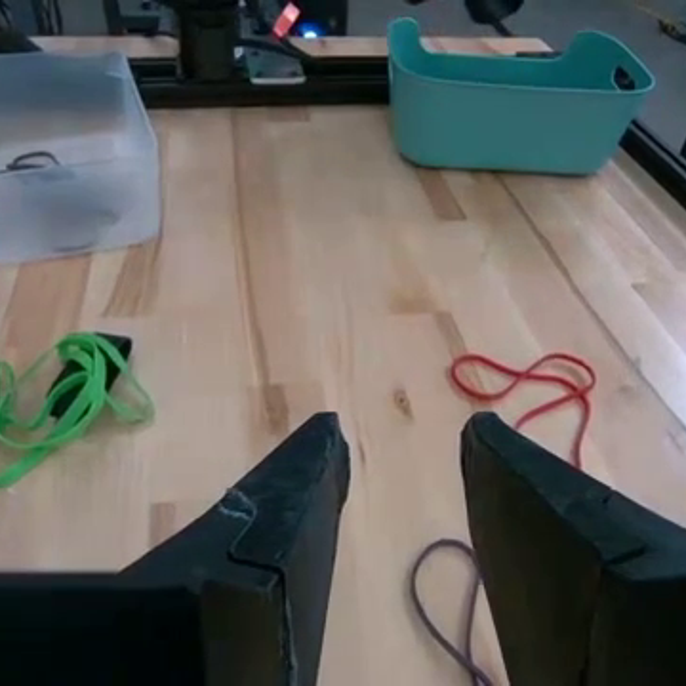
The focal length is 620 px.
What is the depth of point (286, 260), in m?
0.410
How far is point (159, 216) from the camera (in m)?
0.407
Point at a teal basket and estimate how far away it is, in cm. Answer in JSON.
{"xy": [490, 111], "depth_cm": 46.4}
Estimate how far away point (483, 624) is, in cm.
24.7
